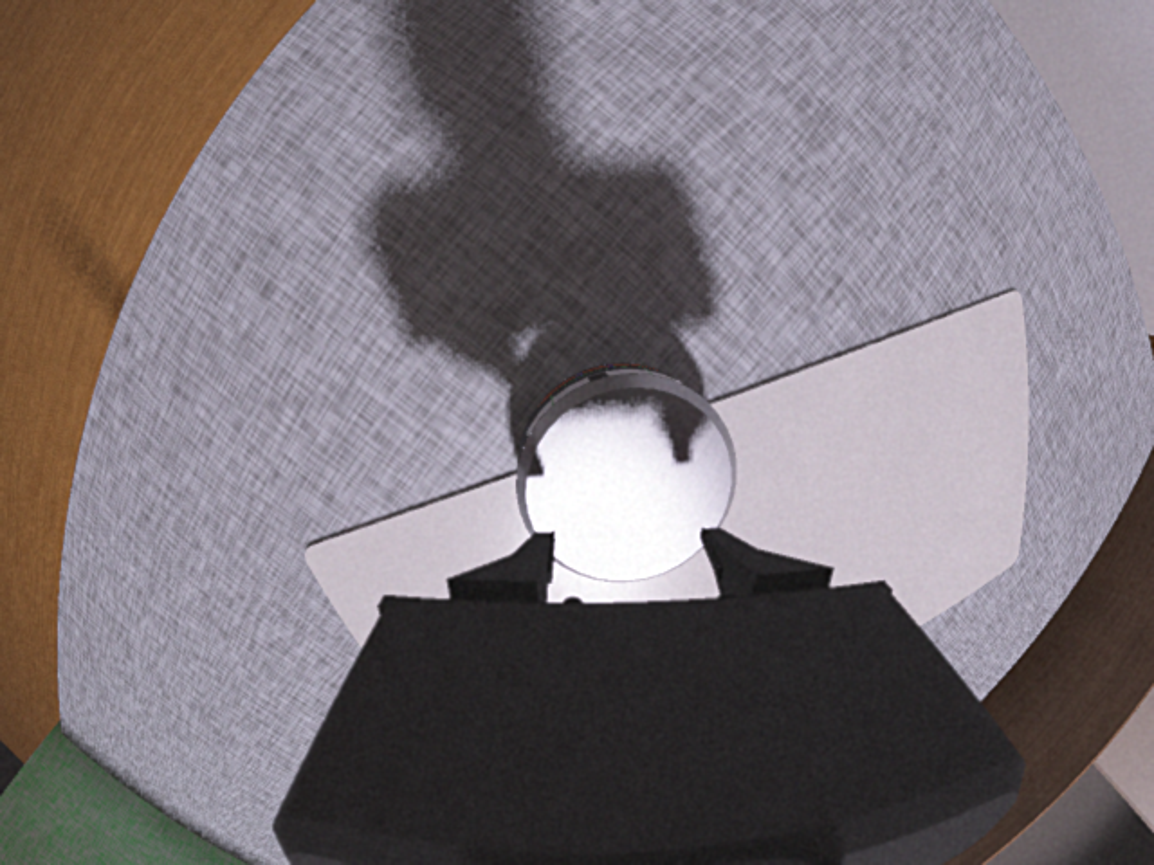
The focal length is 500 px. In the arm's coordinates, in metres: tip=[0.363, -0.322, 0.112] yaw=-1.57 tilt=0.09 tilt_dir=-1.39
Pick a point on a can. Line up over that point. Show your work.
Can: pixel (624, 471)
Where the gripper would land: (617, 504)
Gap right in the image ≈ 0.003 m
Gap up in the image ≈ 0.013 m
Image right, in the arm's axes = (cos(yaw), sin(yaw)) = (cos(-1.57), sin(-1.57)) = (0.001, -1.000)
Image up, in the arm's axes = (-sin(yaw), cos(yaw)) = (1.000, 0.001)
Move = gap right · image right + gap up · image up = 0.003 · (0.001, -1.000) + 0.013 · (1.000, 0.001) = (0.013, -0.003) m
Target = tip + move = (0.363, -0.322) + (0.013, -0.003) = (0.376, -0.325) m
Distance to move = √(0.013² + (-0.003)²) = 0.013 m
Lined up before moving (within 0.02 m)? 0.013 < 0.02, so yes
